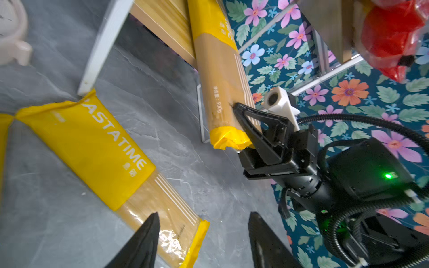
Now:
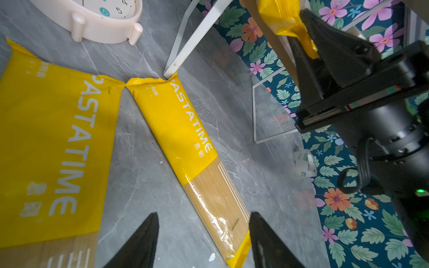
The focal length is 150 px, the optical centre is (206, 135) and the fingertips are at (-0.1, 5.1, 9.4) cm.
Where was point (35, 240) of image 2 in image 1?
out of view
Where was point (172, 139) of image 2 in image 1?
[93, 165]
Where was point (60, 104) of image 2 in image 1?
out of view
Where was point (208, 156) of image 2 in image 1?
[142, 173]
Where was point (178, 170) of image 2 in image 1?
[105, 197]
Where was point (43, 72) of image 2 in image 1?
out of view
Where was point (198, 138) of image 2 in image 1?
[126, 158]
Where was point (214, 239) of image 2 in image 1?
[160, 254]
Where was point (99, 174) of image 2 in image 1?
out of view
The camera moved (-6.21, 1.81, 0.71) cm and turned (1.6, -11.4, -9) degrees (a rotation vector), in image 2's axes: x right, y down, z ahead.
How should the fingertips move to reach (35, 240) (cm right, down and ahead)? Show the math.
Match in image 1: out of view, so can't triangulate
Depth ≈ 10.3 cm
Right of the camera ≈ -11.8 cm
Down from the camera ≈ 6.8 cm
From the fingertips = (right, down, depth) - fingertips = (-11.8, 6.8, 10.3) - (-0.1, 5.1, 9.4) = (-11.7, 1.7, 0.9) cm
Between the fingers? no
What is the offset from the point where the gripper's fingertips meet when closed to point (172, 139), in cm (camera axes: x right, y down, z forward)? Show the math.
Match in image 1: (93, 165)
Lens distortion: small
Without the rotation = (93, 165) rotated by (-1.6, 11.4, 9) degrees = (131, 152)
Shift in x = 131 - 172 = -41 px
Pixels from centre = 131 - 206 = -75 px
Depth = (focal length * move right - pixels from centre * move ahead) / shift = (150 * (-6.21) - (-75) * 0.71) / (-41) = (-931.5 - (-53.25)) / (-41) = -878.25 / (-41) = 21.4 cm
Right of the camera ≈ -4.7 cm
Down from the camera ≈ 0.5 cm
From the fingertips = (right, down, depth) - fingertips = (-4.7, 0.5, 21.4) - (-0.1, 5.1, 9.4) = (-4.6, -4.6, 12.0) cm
Between the fingers? no
